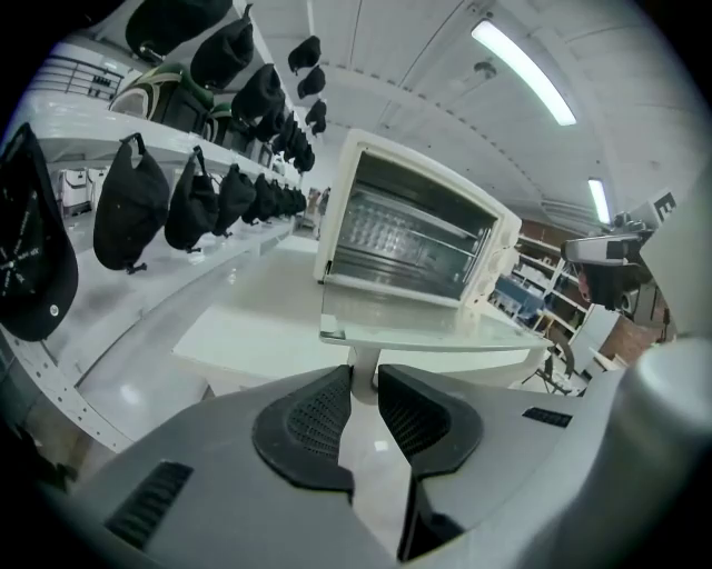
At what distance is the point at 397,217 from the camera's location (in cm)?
30.6

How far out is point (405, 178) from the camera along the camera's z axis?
261 mm

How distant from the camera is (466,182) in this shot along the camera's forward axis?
0.254m

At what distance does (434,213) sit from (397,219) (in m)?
0.078

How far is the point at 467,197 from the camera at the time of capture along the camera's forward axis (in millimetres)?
270

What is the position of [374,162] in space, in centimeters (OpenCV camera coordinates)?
(2.0, -19.8, 24.1)

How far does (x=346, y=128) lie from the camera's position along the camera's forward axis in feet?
10.652

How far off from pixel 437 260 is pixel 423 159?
0.208 meters

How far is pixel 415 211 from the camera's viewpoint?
0.304 metres

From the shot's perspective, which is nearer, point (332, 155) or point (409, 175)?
point (409, 175)

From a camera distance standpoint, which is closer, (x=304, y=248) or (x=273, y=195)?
(x=304, y=248)

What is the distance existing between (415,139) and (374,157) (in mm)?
4280

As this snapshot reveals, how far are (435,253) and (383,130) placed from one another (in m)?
4.364

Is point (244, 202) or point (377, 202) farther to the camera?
point (244, 202)

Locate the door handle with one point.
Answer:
[361,357]

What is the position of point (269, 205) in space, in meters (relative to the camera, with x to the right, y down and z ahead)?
(-0.463, -0.395, 0.738)

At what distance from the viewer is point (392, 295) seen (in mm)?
350

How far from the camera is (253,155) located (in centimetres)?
70.9
